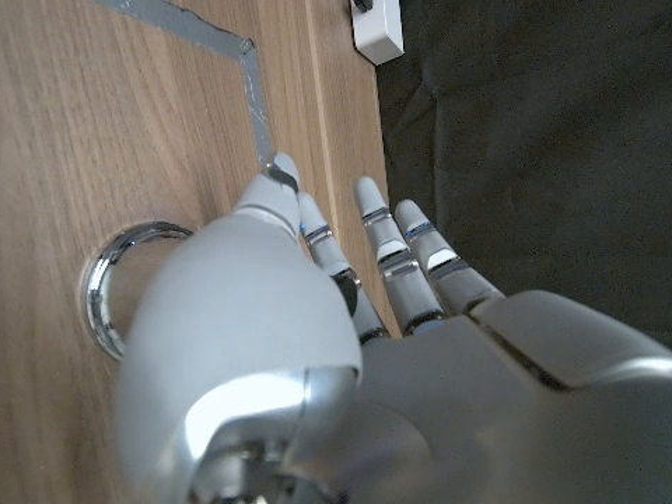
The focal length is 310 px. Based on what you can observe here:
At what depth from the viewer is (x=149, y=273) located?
0.569 feet

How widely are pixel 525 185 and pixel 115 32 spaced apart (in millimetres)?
427

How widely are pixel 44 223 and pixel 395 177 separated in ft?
1.40

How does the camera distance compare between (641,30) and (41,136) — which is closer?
(41,136)

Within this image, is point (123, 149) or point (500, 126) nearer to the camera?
point (123, 149)

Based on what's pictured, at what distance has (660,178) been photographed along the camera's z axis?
1.099 feet

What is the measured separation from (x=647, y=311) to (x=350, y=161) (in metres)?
0.38

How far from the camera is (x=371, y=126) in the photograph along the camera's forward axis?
455 mm

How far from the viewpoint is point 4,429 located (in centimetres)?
12.2

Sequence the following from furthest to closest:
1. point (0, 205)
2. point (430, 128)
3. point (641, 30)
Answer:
point (430, 128) → point (641, 30) → point (0, 205)

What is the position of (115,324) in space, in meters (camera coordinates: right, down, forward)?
(-0.113, 0.034, 0.157)

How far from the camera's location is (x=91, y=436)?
14.7cm

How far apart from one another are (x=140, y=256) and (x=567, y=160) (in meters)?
0.44

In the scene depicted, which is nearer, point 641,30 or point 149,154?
point 149,154

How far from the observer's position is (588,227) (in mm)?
373

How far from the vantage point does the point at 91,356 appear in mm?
148

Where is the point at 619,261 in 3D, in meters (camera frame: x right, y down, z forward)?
(0.327, 0.010, 0.364)

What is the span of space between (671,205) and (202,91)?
464 mm

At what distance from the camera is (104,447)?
0.495 ft

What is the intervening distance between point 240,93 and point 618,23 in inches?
15.34

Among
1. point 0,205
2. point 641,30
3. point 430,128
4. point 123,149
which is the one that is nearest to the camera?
point 0,205

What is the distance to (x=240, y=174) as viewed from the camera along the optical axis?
236mm

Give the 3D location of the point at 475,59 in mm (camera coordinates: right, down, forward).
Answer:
(176, -223, 402)
